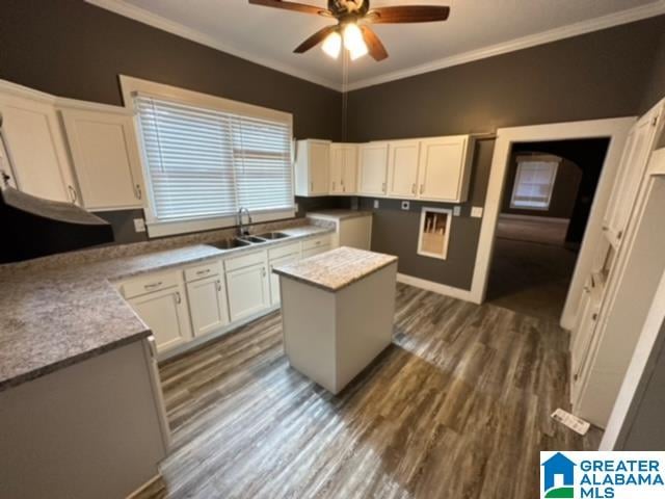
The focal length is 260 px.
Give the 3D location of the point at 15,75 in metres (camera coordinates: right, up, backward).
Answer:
(-2.16, 1.19, -1.77)

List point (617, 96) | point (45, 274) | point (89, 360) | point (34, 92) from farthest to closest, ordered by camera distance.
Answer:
point (617, 96)
point (45, 274)
point (34, 92)
point (89, 360)

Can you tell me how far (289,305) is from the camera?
208cm

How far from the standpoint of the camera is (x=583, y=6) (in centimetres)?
209

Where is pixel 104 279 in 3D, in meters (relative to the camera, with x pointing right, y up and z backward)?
(-1.60, -0.21, -1.82)

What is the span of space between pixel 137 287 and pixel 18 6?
2.02 m

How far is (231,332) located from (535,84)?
4079 millimetres

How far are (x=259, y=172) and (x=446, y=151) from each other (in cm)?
229

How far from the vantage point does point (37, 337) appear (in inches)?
45.5

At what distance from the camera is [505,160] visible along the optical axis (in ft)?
9.68

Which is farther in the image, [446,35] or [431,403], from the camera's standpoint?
[446,35]

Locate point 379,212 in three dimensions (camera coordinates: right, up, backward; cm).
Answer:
(75, 59, -412)

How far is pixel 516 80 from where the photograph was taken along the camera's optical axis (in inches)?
109

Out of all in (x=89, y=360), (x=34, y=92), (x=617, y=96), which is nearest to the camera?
(x=89, y=360)

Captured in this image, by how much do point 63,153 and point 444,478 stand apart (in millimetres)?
3130

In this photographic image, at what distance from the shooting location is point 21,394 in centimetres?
96

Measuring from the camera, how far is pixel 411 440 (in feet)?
5.40

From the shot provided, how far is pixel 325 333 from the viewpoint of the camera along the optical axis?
1896 millimetres

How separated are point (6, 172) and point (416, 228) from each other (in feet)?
12.6

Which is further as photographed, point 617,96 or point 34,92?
point 617,96

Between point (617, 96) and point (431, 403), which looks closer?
point (431, 403)

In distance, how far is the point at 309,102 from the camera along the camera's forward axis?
3688 millimetres

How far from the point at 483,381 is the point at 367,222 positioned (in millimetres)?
2581
